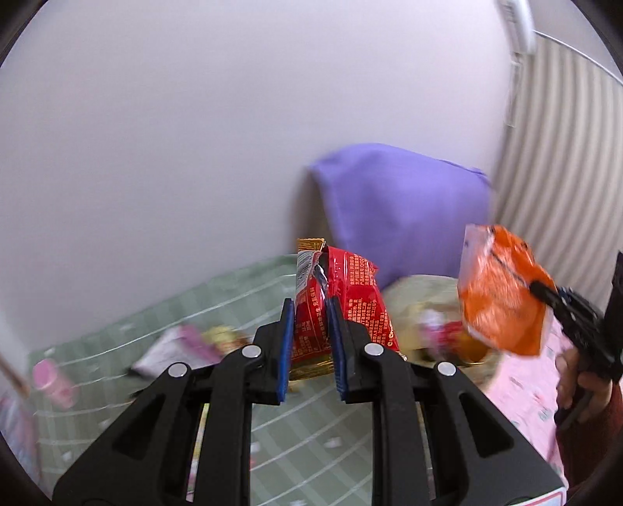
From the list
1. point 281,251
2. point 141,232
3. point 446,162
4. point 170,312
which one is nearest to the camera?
point 141,232

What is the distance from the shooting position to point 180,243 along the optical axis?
0.288 m

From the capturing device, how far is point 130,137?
18.1cm

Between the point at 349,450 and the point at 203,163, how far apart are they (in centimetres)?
41.8

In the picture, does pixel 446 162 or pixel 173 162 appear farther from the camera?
pixel 446 162

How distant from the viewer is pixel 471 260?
184 mm

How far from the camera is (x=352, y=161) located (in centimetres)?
35.6

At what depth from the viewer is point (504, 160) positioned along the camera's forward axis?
1343mm

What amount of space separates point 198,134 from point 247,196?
114 millimetres

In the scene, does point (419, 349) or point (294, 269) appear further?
point (294, 269)

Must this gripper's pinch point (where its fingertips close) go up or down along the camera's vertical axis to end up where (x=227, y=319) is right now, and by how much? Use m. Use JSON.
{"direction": "down", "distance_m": 0.069}

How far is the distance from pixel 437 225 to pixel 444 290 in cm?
15.1

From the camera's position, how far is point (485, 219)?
817 mm

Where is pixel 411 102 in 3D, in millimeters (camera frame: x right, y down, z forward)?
(225, -320, 415)

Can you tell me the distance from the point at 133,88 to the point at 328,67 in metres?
0.259

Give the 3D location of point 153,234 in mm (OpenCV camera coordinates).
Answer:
(-195, -19, 256)

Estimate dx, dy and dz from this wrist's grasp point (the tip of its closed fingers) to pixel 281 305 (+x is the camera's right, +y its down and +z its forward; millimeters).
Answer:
(-42, 53, 235)

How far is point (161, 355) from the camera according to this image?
245mm

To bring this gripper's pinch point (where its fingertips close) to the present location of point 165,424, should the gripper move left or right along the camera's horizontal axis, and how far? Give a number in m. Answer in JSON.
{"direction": "left", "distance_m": 0.037}

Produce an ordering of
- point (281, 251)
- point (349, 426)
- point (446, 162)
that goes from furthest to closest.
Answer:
point (446, 162), point (281, 251), point (349, 426)

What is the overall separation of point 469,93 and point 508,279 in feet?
2.603

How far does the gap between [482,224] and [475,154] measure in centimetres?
35.1

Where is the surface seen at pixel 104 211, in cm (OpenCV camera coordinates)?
(-23.4, -4.4, 19.8)

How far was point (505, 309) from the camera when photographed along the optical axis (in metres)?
0.161

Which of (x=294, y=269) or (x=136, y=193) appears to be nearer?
(x=136, y=193)

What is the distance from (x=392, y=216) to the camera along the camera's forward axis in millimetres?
385

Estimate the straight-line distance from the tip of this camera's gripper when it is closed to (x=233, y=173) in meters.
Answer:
0.227
